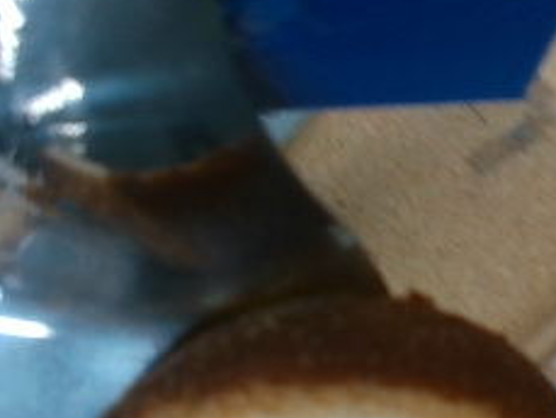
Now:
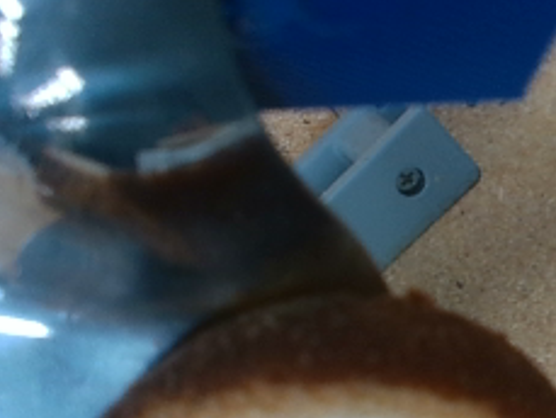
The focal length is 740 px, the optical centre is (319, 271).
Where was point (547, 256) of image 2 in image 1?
[411, 181]
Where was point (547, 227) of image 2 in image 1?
[409, 157]
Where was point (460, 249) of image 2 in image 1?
[340, 175]
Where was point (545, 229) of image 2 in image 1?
[407, 159]
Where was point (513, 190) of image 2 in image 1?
[381, 127]
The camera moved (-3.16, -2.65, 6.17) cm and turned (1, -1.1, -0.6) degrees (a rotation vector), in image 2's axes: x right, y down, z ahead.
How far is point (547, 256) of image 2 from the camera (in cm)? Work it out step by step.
Match in image 1: (411, 181)
Lens distortion: small
Without the rotation = (411, 181) rotated by (-1, 1.1, 0.6) degrees = (426, 195)
Disparity in x = 426 - 547 = -121 px
Pixels from centre = 426 - 319 = 107 px
Depth = (focal length * move right - pixels from centre * move ahead) / disparity = (740 * (-3.16) - 107 * 6.17) / (-121) = (-2338.4 - 660.19) / (-121) = -2998.59 / (-121) = 24.8 cm
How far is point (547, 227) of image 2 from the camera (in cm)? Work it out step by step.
Match in image 1: (409, 157)
Lens distortion: small
Without the rotation = (409, 157) rotated by (-1, 1.1, 0.6) degrees = (424, 171)
Disparity in x = 424 - 547 = -123 px
Pixels from centre = 424 - 319 = 105 px
Depth = (focal length * move right - pixels from centre * move ahead) / disparity = (740 * (-3.16) - 105 * 6.17) / (-123) = (-2338.4 - 647.85) / (-123) = -2986.25 / (-123) = 24.3 cm
